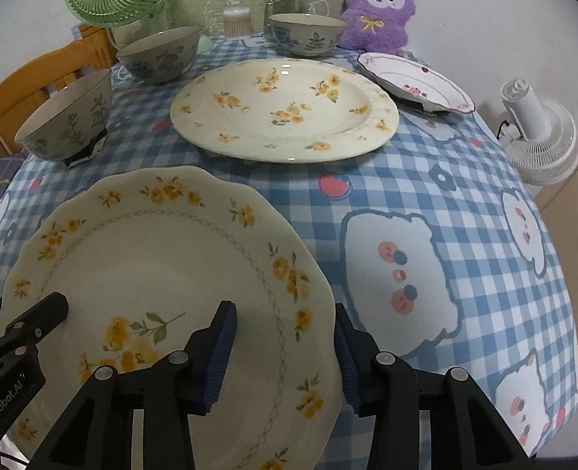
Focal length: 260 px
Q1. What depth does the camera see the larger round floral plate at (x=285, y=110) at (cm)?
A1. About 23.2 cm from the camera.

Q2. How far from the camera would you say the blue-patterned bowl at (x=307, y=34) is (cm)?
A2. 28.0 cm, roughly.

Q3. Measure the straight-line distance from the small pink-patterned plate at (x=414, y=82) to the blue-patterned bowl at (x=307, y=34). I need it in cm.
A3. About 17.7 cm apart.

